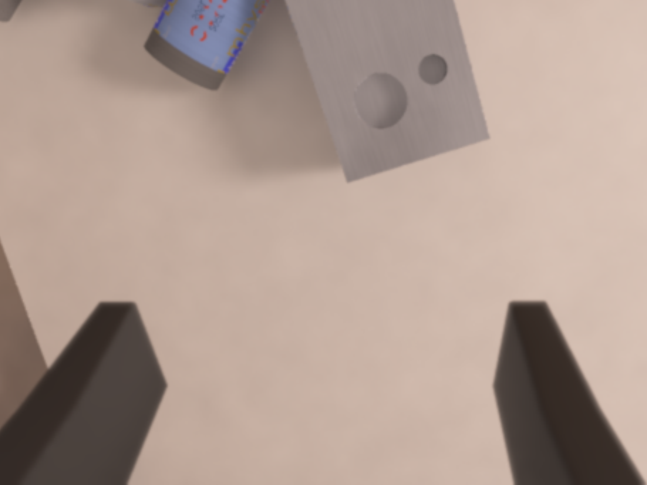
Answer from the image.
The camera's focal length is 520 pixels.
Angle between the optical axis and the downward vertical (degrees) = 19
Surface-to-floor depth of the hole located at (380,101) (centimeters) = 0.9
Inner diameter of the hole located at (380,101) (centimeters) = 3.5
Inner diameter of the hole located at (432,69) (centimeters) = 1.8
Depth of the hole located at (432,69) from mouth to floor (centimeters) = 1.6
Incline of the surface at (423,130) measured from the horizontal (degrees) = 0
